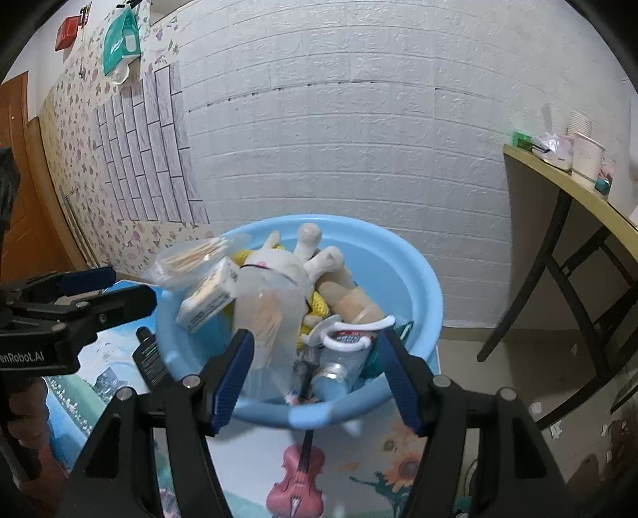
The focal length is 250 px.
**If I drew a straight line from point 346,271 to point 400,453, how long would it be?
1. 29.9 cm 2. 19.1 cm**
2.

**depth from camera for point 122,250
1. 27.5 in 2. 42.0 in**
2.

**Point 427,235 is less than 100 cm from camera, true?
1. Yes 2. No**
1.

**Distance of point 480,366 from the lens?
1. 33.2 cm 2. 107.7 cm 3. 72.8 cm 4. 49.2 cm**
3.

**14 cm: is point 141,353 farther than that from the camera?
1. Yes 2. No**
1.

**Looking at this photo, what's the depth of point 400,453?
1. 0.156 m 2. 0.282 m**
1.

